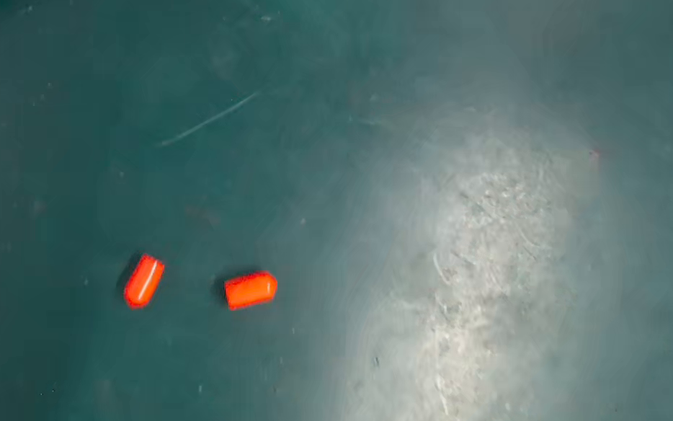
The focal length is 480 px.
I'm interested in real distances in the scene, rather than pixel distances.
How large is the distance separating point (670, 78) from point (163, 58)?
22.7 centimetres

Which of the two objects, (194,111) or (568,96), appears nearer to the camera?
(194,111)

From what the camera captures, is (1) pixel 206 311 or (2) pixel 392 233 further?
(2) pixel 392 233

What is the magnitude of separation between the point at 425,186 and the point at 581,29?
100mm

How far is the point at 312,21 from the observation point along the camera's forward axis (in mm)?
200

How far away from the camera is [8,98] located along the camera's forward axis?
0.17 meters

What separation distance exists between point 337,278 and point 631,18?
17.6 centimetres

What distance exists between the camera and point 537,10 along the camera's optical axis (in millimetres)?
225

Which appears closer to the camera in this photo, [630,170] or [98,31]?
[98,31]

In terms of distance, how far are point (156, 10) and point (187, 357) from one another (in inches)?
4.97

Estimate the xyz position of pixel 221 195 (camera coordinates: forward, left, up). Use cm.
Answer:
(18.6, 4.6, 0.6)

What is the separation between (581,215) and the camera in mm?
224

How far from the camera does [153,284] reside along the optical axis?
174mm

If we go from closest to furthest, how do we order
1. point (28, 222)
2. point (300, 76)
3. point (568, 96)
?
point (28, 222)
point (300, 76)
point (568, 96)

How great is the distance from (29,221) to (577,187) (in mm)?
226

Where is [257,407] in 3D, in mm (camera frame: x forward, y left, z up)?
(184, 31, -72)

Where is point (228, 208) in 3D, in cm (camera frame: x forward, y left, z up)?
(18.6, 4.3, 0.0)

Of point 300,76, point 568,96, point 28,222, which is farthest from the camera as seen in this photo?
point 568,96

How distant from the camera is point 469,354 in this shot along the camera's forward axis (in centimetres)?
20.7

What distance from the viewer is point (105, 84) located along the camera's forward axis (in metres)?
0.18

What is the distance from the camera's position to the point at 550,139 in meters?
0.22

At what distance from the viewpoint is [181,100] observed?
0.606 feet

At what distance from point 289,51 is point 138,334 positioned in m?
0.12
